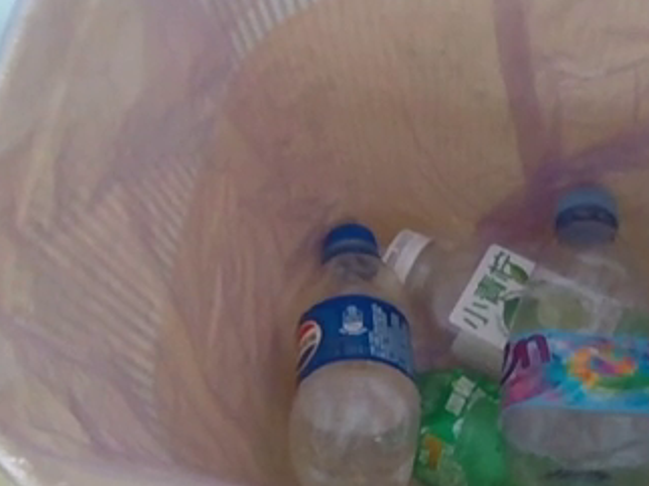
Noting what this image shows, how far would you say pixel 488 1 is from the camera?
298 mm

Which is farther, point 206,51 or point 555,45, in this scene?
point 555,45

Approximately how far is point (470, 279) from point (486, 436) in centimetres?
9.8

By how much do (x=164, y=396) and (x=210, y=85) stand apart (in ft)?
0.35

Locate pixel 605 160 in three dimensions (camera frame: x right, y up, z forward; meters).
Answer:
(0.128, 0.037, 0.364)

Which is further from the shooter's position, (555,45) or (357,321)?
(357,321)

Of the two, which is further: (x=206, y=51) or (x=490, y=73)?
(x=490, y=73)

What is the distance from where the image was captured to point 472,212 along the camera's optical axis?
17.04 inches

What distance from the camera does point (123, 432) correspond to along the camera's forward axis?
0.702 feet

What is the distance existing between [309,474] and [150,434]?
0.429 ft

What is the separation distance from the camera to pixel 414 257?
44.5 cm

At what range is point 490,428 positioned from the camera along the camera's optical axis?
1.233ft

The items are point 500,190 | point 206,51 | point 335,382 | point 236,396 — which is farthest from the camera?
point 500,190

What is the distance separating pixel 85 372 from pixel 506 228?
0.953 ft

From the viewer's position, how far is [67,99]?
0.659 ft

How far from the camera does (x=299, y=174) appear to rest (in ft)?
1.22

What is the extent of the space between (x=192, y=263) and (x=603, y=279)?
0.675ft

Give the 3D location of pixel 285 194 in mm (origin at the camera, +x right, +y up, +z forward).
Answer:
(-18, 22, 365)

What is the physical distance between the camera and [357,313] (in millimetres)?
378

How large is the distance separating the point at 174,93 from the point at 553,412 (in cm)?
20.0

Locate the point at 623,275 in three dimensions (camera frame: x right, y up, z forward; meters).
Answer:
(0.144, -0.016, 0.383)

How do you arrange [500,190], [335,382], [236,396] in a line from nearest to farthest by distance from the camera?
[236,396], [335,382], [500,190]

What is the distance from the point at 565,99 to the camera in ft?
1.11
